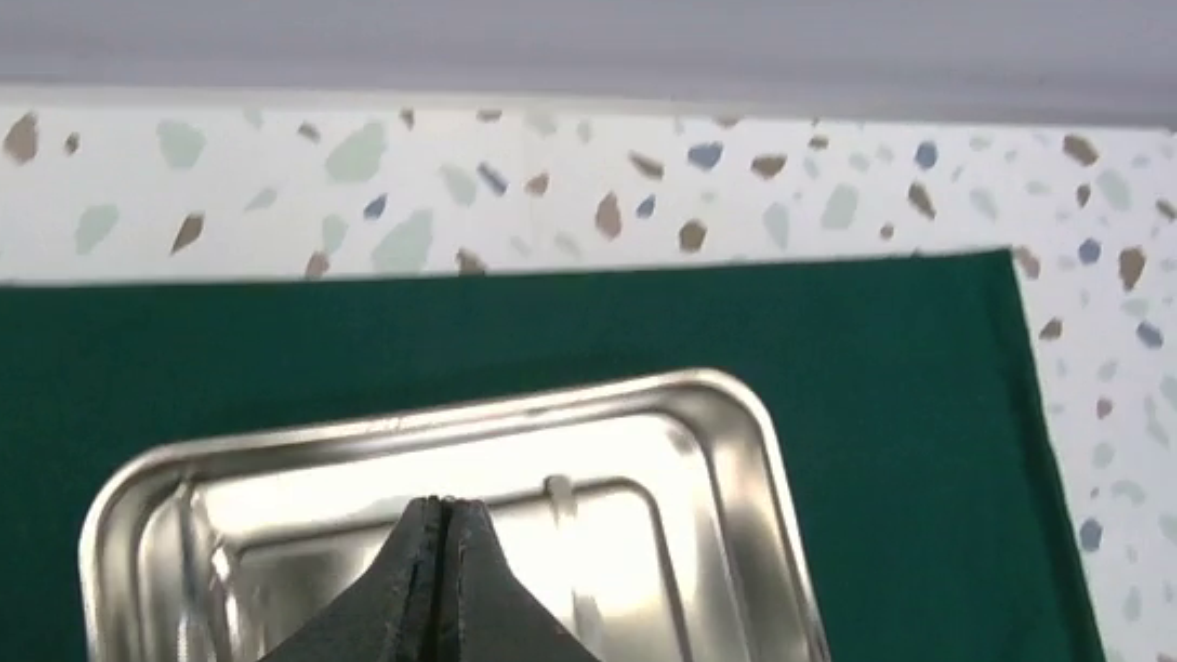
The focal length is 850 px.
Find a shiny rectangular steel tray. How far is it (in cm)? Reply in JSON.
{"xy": [637, 494], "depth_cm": 34.3}
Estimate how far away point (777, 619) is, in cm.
32.1
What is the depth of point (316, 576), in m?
0.310
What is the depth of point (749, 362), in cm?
36.8
